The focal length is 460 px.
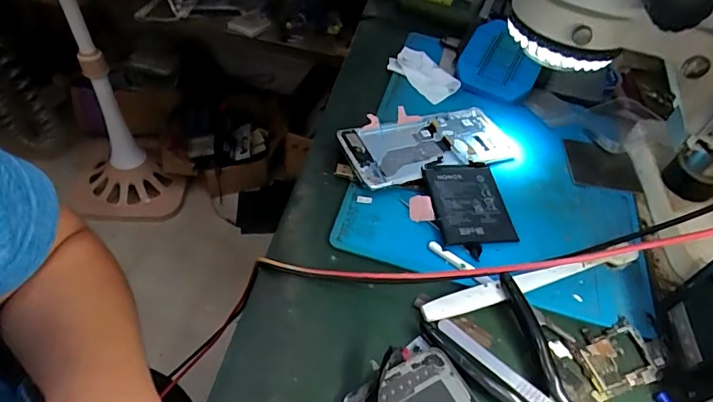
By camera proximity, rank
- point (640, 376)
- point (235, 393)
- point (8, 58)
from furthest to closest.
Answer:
point (8, 58), point (640, 376), point (235, 393)

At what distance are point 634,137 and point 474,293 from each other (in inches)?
10.43

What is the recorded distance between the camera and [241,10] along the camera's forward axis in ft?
3.13

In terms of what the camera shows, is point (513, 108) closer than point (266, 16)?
Yes

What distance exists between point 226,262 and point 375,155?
3.085 feet

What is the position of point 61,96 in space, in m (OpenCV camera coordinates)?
(-0.871, -0.308, 1.343)

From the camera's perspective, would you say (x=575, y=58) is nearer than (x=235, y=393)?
No

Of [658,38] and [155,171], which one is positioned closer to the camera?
[658,38]

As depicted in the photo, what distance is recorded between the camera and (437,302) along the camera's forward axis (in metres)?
0.31

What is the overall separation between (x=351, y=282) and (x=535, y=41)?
21.2cm

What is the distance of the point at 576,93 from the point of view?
0.51 metres

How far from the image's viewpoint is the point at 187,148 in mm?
1226

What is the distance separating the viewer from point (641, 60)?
54.0cm

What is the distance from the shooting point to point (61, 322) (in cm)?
27.9

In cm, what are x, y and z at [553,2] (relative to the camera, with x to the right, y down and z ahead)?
(13.0, -13.2, 30.2)

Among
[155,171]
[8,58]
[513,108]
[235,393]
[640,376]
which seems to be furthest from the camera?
[155,171]

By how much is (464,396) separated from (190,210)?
1.10m

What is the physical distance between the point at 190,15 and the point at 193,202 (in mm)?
492

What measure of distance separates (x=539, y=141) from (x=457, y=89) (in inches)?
3.86

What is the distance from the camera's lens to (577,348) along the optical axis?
0.31 meters

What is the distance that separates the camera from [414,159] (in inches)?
15.89

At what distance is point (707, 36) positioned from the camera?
0.32 meters

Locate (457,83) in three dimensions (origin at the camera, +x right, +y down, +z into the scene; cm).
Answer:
(10.6, -12.4, 48.0)
